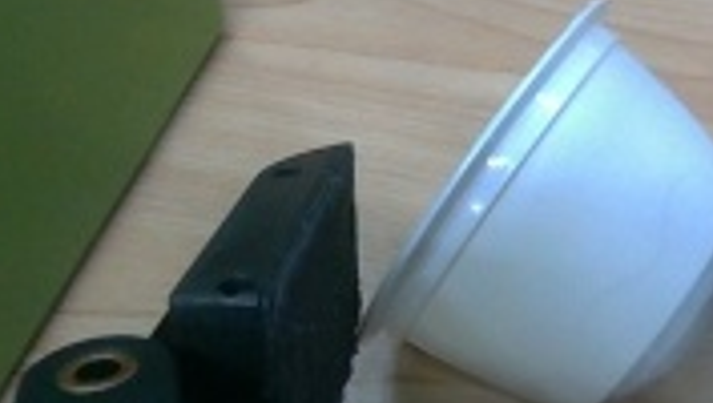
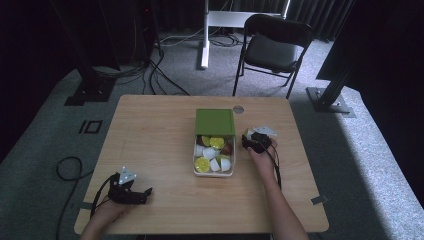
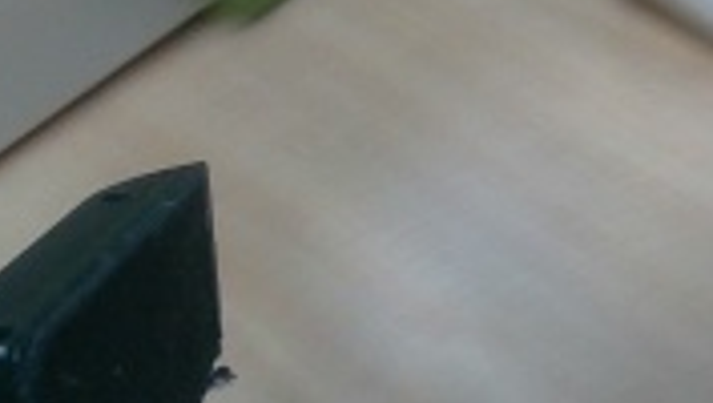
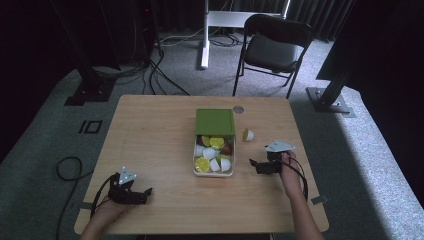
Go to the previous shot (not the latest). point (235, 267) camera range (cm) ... 15.7
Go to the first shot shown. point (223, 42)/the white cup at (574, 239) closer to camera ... white cup at (574, 239)
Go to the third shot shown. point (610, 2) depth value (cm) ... 18.8
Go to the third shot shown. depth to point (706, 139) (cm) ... 16.7
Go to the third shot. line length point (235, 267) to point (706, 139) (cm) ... 9.4
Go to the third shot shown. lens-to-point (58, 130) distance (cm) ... 17.4
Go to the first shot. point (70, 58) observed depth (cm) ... 13.2
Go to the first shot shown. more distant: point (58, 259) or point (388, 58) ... point (388, 58)
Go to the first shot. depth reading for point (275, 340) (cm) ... 7.0
